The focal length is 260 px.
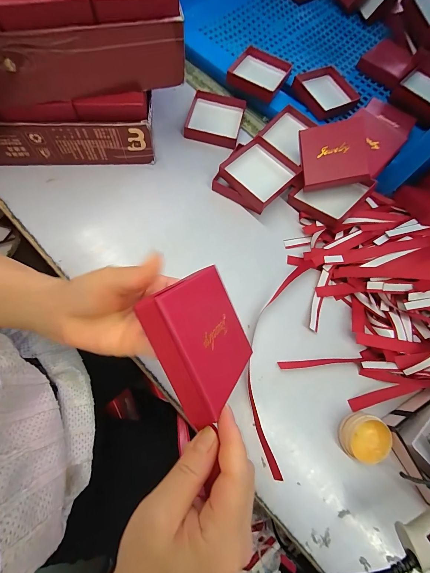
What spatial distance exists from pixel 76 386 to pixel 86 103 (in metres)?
0.36

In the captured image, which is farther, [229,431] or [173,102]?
[173,102]

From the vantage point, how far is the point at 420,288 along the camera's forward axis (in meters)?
0.34

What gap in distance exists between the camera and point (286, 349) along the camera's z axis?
1.168ft

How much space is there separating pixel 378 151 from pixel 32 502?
58.2cm

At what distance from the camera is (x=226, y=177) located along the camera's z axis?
0.41 m

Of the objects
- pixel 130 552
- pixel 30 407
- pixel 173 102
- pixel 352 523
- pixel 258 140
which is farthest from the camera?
pixel 173 102

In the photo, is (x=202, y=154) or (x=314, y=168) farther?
(x=202, y=154)

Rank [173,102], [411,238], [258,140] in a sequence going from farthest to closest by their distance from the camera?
1. [173,102]
2. [258,140]
3. [411,238]

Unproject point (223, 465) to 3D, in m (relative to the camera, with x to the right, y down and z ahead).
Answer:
(0.005, 0.106, 0.153)

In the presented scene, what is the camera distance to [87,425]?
31.9 cm

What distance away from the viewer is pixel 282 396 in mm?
336

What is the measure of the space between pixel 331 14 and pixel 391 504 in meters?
0.90

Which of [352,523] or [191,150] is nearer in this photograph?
[352,523]

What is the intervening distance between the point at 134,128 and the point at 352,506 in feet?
1.82

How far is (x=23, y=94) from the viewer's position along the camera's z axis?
32.0cm

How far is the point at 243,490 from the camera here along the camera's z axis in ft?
0.47

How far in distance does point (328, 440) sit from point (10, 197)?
55.7 cm

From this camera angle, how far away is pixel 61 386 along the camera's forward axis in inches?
13.28

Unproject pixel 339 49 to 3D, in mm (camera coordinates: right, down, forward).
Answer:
(263, -500, 568)

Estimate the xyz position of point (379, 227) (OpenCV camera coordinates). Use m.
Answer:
(0.243, -0.086, 0.389)

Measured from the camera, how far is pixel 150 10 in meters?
0.29

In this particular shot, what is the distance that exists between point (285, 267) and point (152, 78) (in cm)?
31.0
